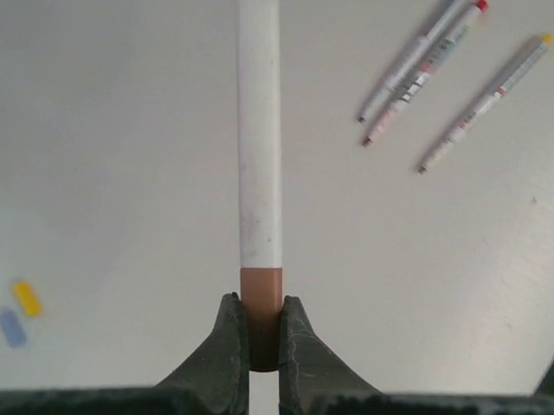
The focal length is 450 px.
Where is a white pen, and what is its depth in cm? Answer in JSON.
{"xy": [532, 51], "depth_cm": 32.8}
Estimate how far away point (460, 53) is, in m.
0.336
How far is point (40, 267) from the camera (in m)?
0.385
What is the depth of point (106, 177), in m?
0.375
